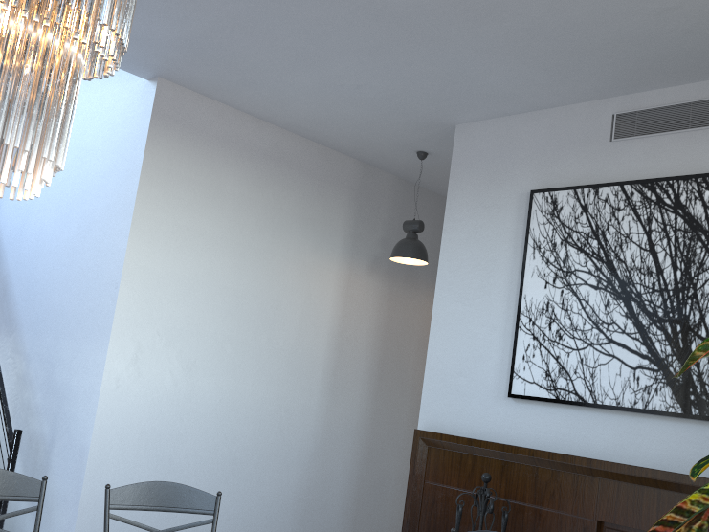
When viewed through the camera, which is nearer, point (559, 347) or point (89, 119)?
point (559, 347)

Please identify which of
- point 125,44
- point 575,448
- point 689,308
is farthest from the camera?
point 575,448

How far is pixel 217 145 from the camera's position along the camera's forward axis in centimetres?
606

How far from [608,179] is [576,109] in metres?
0.53

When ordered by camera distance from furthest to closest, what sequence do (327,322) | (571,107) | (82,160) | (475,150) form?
(327,322) → (82,160) → (475,150) → (571,107)

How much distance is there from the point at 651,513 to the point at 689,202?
1621 mm

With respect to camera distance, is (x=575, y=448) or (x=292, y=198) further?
(x=292, y=198)

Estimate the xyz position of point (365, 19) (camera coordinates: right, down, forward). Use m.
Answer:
(0.05, -1.30, 4.48)

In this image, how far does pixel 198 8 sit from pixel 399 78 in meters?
1.31

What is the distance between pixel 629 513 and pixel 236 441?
112 inches

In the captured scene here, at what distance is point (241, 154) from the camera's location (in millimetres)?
6211

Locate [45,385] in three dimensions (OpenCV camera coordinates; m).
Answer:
(-2.20, 0.85, 5.95)

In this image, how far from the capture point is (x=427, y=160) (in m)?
6.80

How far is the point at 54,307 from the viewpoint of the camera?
6.11 metres

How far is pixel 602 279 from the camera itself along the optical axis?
482 cm

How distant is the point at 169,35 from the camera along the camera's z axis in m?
5.02

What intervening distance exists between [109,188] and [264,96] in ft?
4.15

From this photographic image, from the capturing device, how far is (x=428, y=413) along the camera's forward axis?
5.53 metres

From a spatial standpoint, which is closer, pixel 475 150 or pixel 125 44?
pixel 125 44

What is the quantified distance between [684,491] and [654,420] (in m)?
0.39

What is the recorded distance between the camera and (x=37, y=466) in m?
5.77

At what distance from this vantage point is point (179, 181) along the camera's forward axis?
5.83 metres

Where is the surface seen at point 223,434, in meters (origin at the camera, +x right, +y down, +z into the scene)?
(-0.94, 1.21, 6.05)
